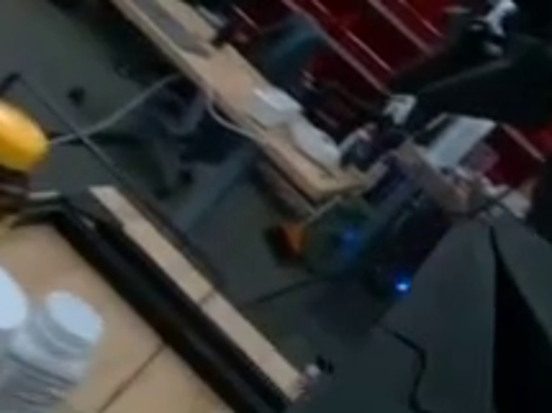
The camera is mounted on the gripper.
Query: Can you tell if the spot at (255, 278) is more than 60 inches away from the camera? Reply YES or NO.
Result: YES
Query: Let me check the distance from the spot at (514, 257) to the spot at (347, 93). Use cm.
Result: Around 365.3 centimeters, point to point.
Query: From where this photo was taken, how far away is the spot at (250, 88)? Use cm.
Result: Roughly 223.3 centimeters.
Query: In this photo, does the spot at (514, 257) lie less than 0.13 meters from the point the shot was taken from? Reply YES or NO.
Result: YES
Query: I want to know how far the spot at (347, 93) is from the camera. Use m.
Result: The camera is 3.695 meters from the spot at (347, 93).
